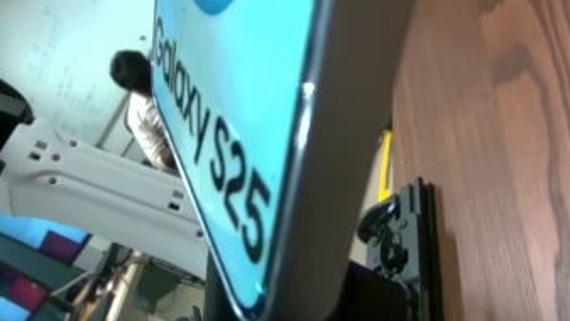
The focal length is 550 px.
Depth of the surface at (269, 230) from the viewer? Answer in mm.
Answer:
Maybe 46 millimeters.
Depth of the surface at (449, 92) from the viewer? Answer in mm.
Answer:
Maybe 603 millimeters.
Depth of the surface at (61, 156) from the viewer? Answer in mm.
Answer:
Maybe 369 millimeters.
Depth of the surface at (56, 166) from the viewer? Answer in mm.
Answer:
Maybe 362 millimeters.
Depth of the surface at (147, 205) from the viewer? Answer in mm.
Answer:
Maybe 376 millimeters.
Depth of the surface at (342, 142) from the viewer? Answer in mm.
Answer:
Maybe 42 millimeters.
